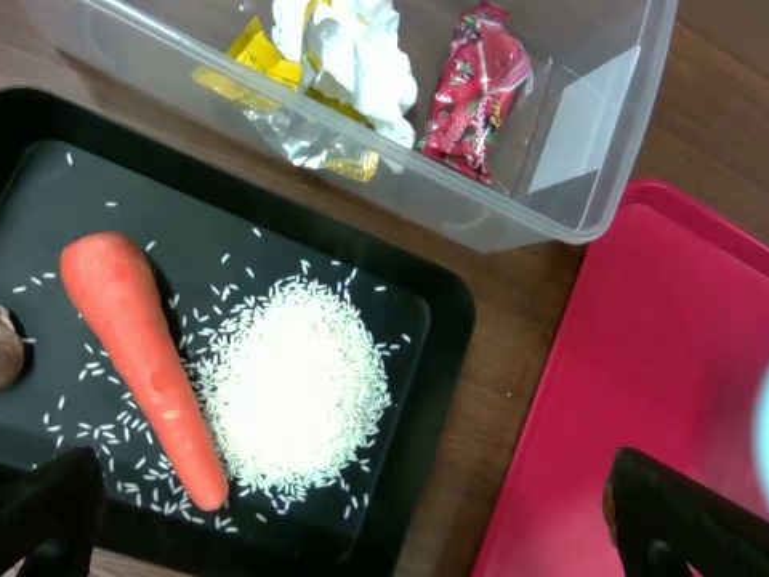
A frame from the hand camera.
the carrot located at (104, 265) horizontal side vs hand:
left
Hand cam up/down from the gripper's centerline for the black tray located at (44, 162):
up
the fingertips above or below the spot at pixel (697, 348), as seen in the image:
below
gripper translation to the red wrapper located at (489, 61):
3 inches to the right; 2 inches up; 11 inches forward
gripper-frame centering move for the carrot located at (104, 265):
5 inches to the left; 1 inch down
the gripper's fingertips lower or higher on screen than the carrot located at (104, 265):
lower
